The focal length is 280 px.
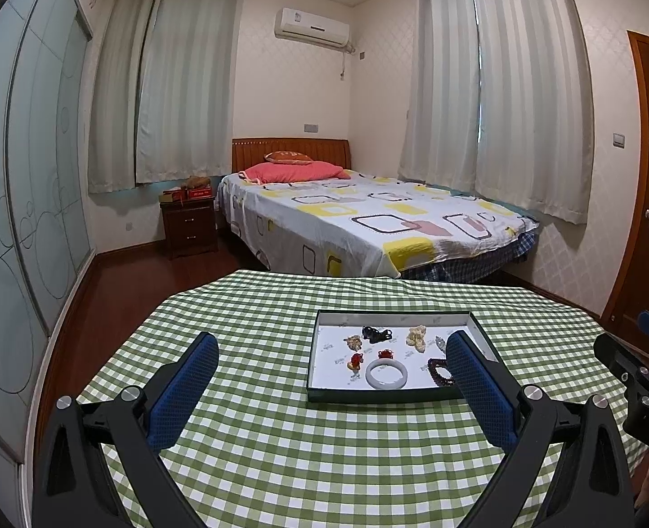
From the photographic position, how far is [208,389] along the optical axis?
1.258 feet

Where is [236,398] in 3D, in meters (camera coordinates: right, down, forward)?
(-0.135, 0.205, 0.373)

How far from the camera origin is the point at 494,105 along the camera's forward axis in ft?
4.750

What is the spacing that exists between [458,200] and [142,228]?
8.643 feet

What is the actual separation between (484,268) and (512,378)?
4.324 ft

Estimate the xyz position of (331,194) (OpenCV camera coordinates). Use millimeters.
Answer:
(42, -413, 1622)

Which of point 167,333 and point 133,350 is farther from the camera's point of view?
point 167,333

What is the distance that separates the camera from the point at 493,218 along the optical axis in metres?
1.363

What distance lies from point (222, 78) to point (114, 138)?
109.3cm

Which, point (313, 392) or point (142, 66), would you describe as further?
point (142, 66)

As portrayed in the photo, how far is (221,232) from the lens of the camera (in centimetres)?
253.8

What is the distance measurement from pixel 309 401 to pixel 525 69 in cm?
213.4

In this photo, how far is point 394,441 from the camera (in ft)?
1.008

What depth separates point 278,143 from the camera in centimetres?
257.0

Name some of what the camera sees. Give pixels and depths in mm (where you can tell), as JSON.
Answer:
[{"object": "green checked table", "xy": [288, 462], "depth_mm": 281}, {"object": "pale jade bangle", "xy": [387, 374]}, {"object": "bed", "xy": [364, 223], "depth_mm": 1017}, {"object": "glass wardrobe", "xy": [27, 191]}, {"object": "wooden nightstand", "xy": [189, 227], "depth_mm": 2072}, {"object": "shallow dark-green tray", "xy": [378, 394], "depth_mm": 359}]

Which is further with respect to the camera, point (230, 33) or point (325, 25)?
point (325, 25)

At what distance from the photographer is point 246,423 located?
0.331 metres

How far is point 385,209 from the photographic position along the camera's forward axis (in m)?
1.286
